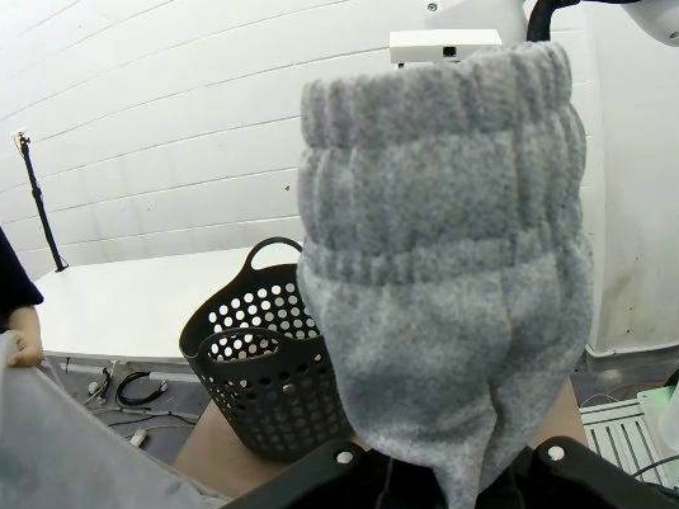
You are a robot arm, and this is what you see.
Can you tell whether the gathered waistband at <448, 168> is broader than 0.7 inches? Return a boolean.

True

